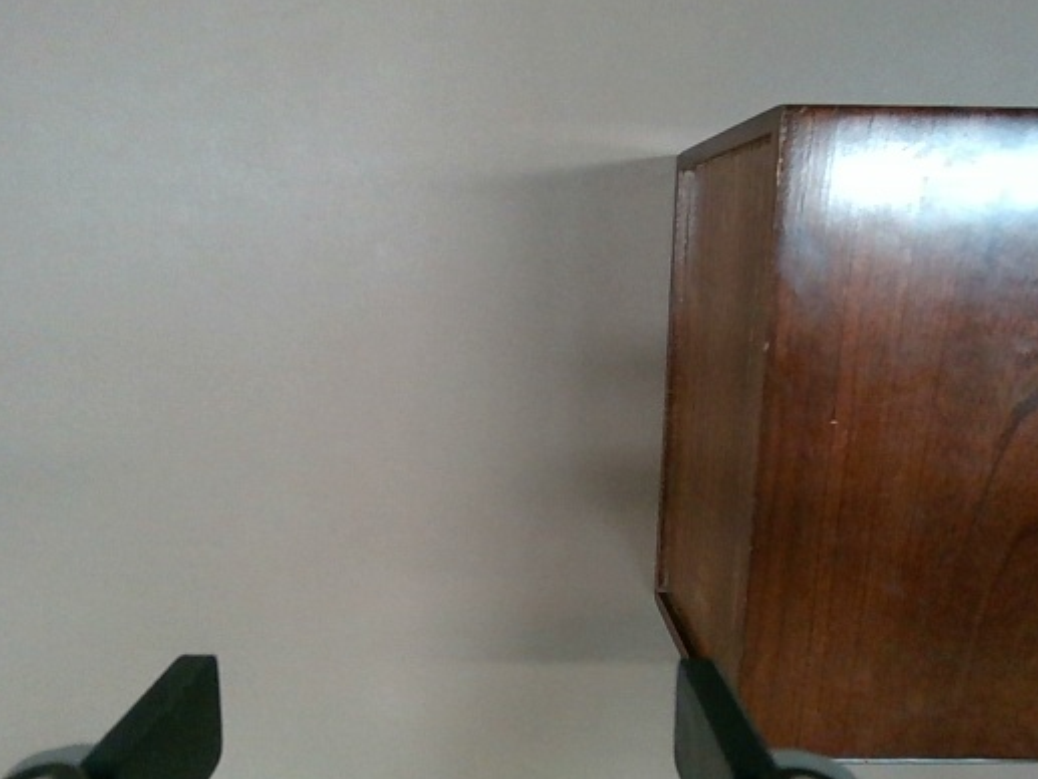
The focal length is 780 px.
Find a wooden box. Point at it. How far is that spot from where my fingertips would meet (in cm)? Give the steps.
Where the fingertips would meet: pixel (447, 700), depth: about 16.4 cm
Wooden box: pixel (898, 498), depth: about 39.7 cm
Forward = object depth - fingertip depth = 39.7 - 16.4 = 23.3 cm
Right of the fingertips: about 21.7 cm
Down from the fingertips: about -1.5 cm
Straight-line distance = sqrt(forward^2 + right^2 + down^2) = sqrt(23.3^2 + 21.7^2 + (-1.5)^2) = 31.9 cm
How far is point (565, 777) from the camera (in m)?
0.668
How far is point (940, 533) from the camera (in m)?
0.401
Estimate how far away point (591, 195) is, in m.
0.573
